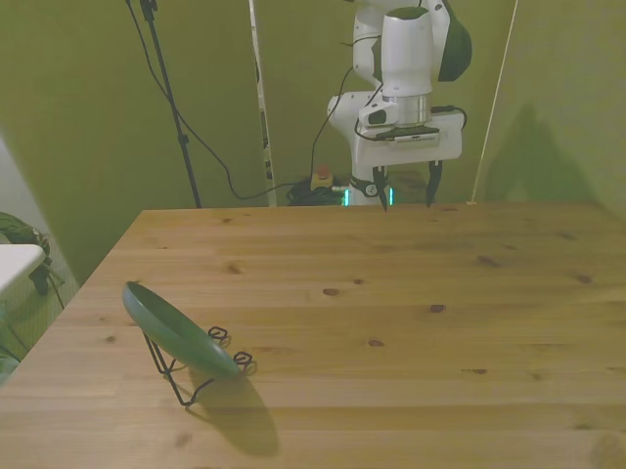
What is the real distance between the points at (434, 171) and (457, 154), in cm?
4.9
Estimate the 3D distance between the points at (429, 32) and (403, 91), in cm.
9.3
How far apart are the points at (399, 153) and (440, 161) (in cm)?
8.2
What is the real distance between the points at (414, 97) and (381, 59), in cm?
8.4
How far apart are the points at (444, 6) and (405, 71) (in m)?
0.225
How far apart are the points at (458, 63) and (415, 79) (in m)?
0.120
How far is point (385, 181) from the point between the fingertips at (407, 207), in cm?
7.9
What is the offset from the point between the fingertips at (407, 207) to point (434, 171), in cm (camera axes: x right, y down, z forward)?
4.0, -6.5, -4.8
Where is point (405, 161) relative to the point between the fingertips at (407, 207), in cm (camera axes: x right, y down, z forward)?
-1.9, -8.1, -6.2
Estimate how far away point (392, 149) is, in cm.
69.6
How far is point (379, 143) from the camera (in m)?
0.694
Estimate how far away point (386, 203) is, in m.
0.755
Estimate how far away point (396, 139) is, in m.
0.690
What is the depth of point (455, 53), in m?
0.668
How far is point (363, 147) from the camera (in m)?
0.693
